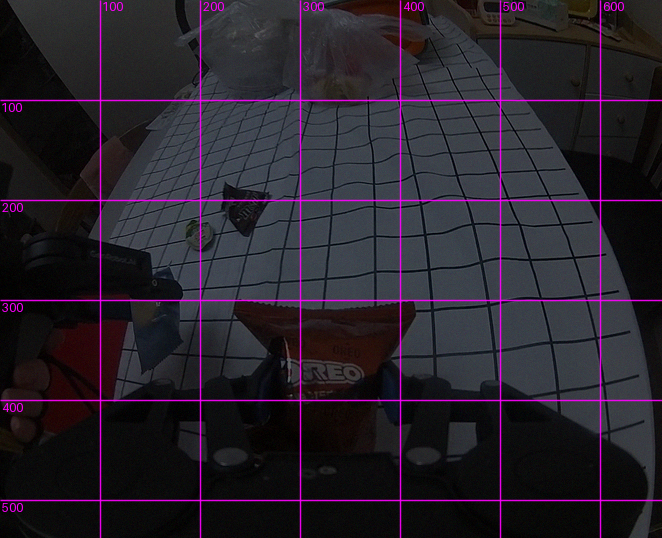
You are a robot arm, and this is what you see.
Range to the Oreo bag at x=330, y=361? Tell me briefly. The camera is 119 millimetres from the Oreo bag at x=330, y=361.
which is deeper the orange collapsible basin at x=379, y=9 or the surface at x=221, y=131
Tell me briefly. Farther: the surface at x=221, y=131
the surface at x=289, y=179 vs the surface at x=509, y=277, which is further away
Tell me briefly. the surface at x=289, y=179
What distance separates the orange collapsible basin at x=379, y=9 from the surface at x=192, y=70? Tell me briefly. Somewhere around 716 millimetres.
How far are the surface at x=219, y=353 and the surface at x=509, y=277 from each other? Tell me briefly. Just about 271 millimetres.
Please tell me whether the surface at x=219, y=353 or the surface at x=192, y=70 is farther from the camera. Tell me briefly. That would be the surface at x=192, y=70.
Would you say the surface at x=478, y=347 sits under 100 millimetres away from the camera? No
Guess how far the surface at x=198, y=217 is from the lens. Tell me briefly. The depth is 418 millimetres.
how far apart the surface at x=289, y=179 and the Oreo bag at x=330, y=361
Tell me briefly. ~317 millimetres
